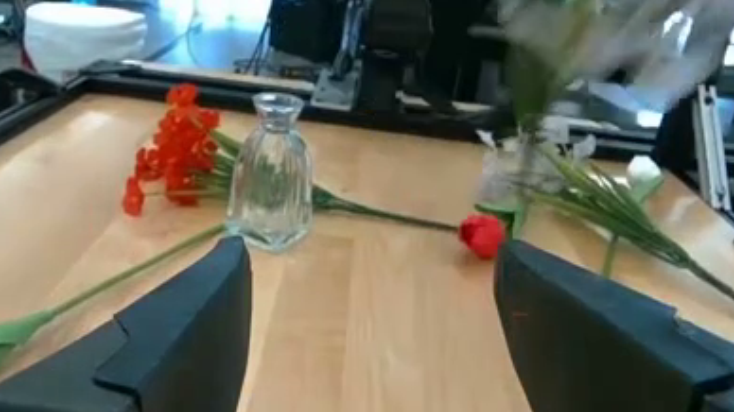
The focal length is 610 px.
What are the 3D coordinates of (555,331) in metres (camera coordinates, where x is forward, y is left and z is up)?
(0.090, -0.026, -0.018)

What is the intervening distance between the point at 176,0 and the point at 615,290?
5.57m

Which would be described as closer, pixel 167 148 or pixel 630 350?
pixel 630 350

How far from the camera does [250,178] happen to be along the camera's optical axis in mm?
477

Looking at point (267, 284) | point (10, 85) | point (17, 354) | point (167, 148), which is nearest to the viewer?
point (17, 354)

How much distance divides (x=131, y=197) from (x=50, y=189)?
81 millimetres

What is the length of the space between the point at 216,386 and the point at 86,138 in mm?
604

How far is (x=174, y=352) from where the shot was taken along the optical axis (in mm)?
67

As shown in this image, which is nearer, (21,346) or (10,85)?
(21,346)

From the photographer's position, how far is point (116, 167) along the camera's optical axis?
563mm

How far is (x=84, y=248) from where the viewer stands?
43.3 centimetres

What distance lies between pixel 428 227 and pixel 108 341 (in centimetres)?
48.6

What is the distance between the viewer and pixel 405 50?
722 mm

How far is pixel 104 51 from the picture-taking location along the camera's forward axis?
92.66 inches

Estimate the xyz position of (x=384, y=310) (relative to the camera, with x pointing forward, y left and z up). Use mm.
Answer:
(423, -11, -71)

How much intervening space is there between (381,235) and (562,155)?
0.21 m

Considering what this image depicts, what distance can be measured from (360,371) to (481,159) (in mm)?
416

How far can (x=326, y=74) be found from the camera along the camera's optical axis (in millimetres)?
878

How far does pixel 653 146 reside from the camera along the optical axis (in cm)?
80.4

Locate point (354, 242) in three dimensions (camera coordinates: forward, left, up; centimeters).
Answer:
(50.2, 1.1, -2.9)

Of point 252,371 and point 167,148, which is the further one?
point 167,148

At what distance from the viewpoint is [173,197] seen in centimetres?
51.8

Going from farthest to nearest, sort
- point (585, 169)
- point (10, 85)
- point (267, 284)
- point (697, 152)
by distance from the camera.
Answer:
point (697, 152) > point (10, 85) > point (585, 169) > point (267, 284)
